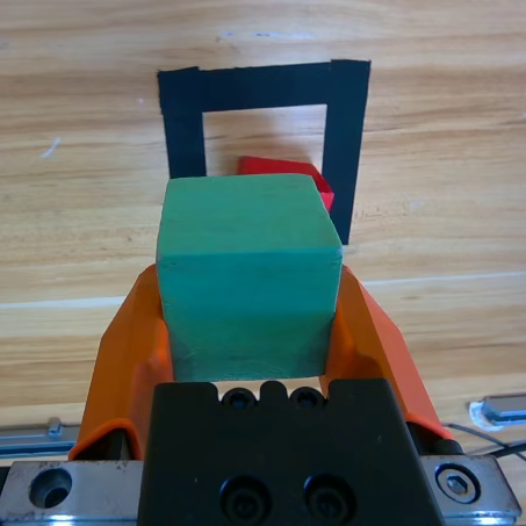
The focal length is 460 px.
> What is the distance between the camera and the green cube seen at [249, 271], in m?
Its depth is about 0.103 metres.
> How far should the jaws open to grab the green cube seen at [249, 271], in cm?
About 4.1 centimetres.
